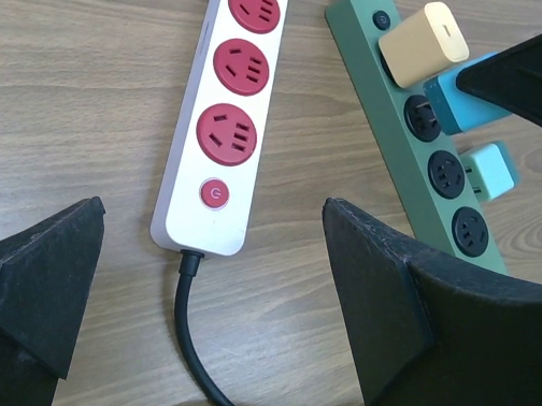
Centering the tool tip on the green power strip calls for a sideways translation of 15.1 centimeters right.
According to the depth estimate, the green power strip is 30.0 centimeters from the camera.
